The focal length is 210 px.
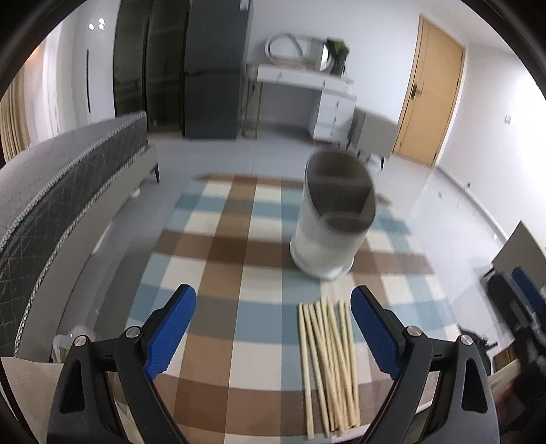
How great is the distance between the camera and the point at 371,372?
20.9 cm

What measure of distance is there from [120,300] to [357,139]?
1961 mm

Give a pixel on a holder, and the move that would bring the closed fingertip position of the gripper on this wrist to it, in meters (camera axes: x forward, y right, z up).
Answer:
(334, 219), offset (0.123, 0.078, 0.052)

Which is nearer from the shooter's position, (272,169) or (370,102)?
(272,169)

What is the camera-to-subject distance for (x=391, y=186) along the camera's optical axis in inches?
58.95

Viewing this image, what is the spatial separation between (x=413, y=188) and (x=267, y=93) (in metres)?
1.723

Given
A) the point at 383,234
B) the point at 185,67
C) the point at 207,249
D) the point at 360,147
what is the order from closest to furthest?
the point at 207,249
the point at 383,234
the point at 185,67
the point at 360,147

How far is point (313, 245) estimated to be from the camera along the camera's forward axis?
27.3cm

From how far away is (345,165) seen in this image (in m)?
0.283

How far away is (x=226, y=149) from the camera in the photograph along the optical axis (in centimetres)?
155.2

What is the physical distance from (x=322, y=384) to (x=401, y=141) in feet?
9.496

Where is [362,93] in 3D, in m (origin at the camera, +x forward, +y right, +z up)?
(1.785, 0.987, 1.537)

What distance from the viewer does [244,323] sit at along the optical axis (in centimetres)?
25.3

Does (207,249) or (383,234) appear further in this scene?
(383,234)

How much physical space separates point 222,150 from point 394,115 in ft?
6.797

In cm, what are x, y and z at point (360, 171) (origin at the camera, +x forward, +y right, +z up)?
(28.0, 12.9, 8.9)

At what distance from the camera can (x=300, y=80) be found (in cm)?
138.9

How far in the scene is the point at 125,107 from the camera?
4.566 feet
